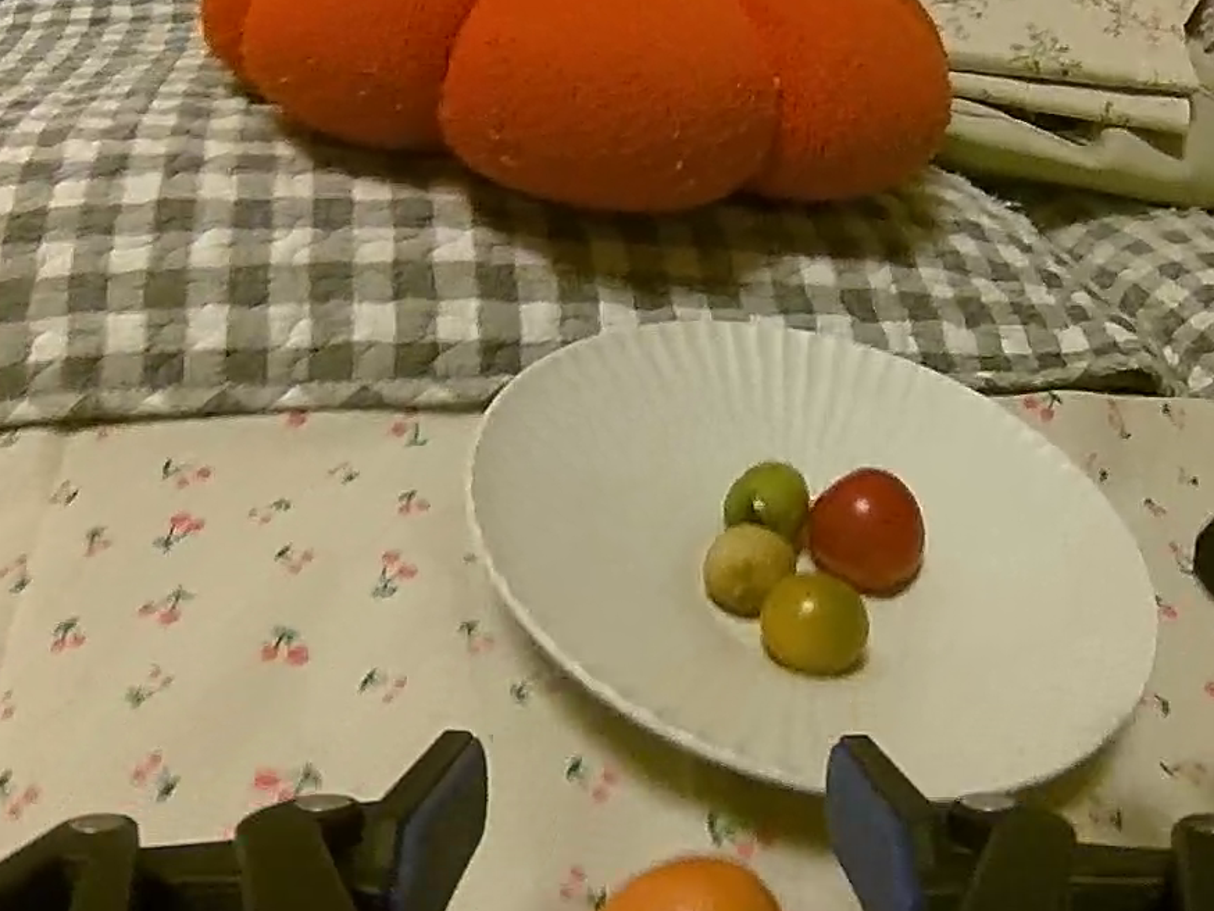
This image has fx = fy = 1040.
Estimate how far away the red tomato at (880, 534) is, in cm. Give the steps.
Actual size ≈ 3.8 cm
Opposite edges: (815, 499), (922, 557)
Size in pixels = √((922 − 815)² + (557 − 499)²) = 122 px
Depth = focal length × actual size ÷ size in pixels = 1040 × 3.8 ÷ 122 = 32.4 cm
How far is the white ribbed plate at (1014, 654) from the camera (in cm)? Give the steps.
Actual size ≈ 20.1 cm
Opposite edges: (474, 449), (1147, 674)
Size in pixels = √((1147 − 474)² + (674 − 449)²) = 710 px
Depth = focal length × actual size ÷ size in pixels = 1040 × 20.1 ÷ 710 = 29.4 cm
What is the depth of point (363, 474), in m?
0.337
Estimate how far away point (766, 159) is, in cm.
39.0
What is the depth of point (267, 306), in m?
0.345
